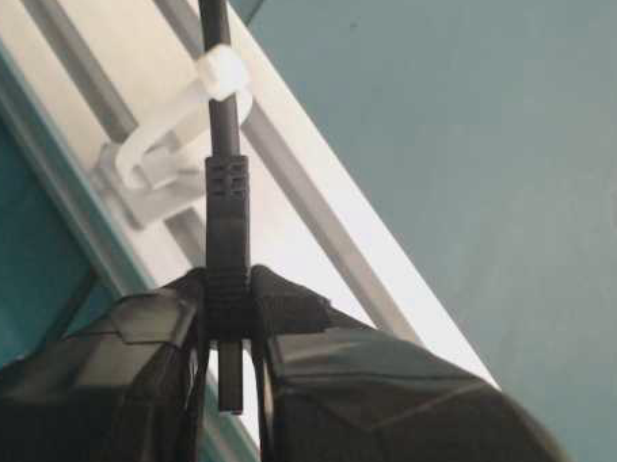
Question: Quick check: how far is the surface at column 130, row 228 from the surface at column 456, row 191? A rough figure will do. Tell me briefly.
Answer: Estimated: 106 millimetres.

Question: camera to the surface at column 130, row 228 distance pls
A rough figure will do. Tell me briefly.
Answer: The depth is 185 millimetres.

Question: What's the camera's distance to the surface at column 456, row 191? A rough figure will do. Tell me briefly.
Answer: It's roughly 253 millimetres from the lens.

